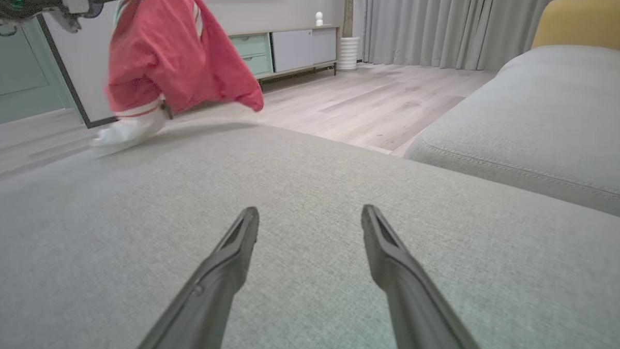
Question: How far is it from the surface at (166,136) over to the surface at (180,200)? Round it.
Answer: 9 inches

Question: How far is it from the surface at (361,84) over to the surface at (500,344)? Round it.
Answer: 104 inches

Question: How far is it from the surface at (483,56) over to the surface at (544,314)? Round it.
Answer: 143 inches

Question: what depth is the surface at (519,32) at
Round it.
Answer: 105 inches

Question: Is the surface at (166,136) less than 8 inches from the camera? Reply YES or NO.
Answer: NO

